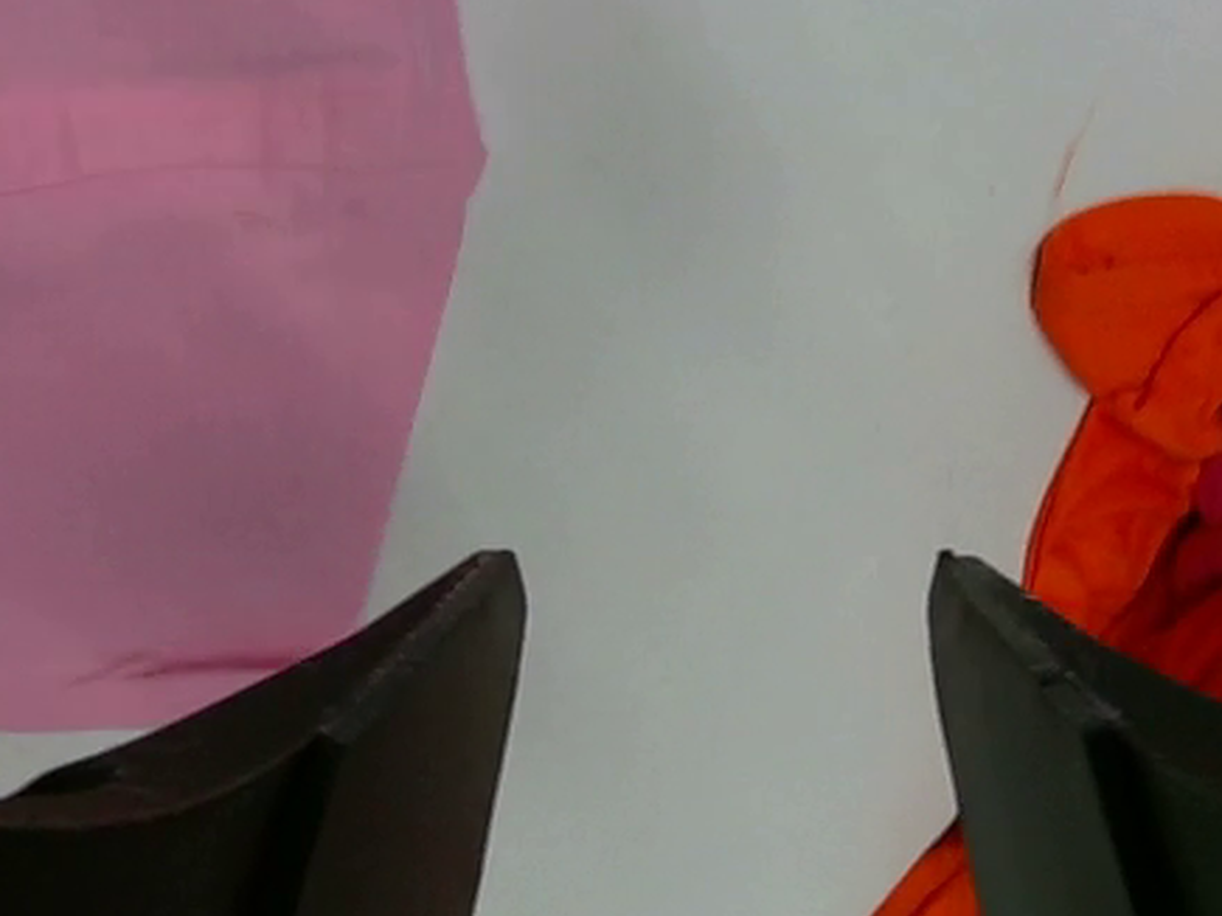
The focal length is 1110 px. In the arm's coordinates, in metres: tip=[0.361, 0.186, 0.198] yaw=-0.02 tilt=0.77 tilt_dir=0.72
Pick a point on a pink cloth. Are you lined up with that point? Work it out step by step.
Pink cloth: pixel (155, 155)
Spot straight below the gripper: (308, 287)
Offset right in the image ≈ -0.032 m
Offset up in the image ≈ 0.038 m
Image right, in the arm's axes = (cos(yaw), sin(yaw)) = (cos(-0.02), sin(-0.02)) = (1.000, -0.020)
Image up, in the arm's axes = (-sin(yaw), cos(yaw)) = (0.020, 1.000)
Move = offset right × image right + offset up × image up = -0.032 × (1.000, -0.020) + 0.038 × (0.020, 1.000) = (-0.031, 0.039) m
Goal = tip + move = (0.361, 0.186) + (-0.031, 0.039) = (0.330, 0.225) m
Length of the move = √((-0.031)² + 0.039²) = 0.050 m
Lined up (within 0.02 m)? 0.050 ≥ 0.02, so no
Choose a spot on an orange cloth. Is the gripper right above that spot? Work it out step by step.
Orange cloth: pixel (1161, 293)
Spot straight below the gripper: (308, 287)
Offset right in the image ≈ 0.377 m
Offset up in the image ≈ -0.061 m
Image right, in the arm's axes = (cos(yaw), sin(yaw)) = (cos(-0.02), sin(-0.02)) = (1.000, -0.020)
Image up, in the arm's axes = (-sin(yaw), cos(yaw)) = (0.020, 1.000)
Move = offset right × image right + offset up × image up = 0.377 × (1.000, -0.020) + (-0.061) × (0.020, 1.000) = (0.376, -0.069) m
Goal = tip + move = (0.361, 0.186) + (0.376, -0.069) = (0.737, 0.117) m
Length of the move = √(0.376² + (-0.069)²) = 0.382 m
Lined up (within 0.02 m)? 0.382 ≥ 0.02, so no
